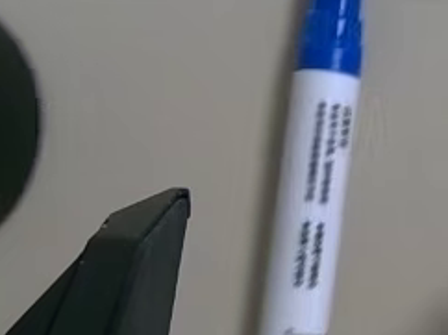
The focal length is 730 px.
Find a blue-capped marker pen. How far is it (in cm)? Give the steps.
Pixel: (308, 265)
Edges: (275, 217), (341, 226)
Apparent span = √((341 - 275)² + (226 - 217)²) = 67 px
True span ≈ 1.3 cm
Distance = focal length × true span / apparent span = 730 × 1.3 / 67 = 14.2 cm
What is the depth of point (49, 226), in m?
0.163
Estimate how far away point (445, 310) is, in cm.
15.4
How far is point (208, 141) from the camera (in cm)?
15.9
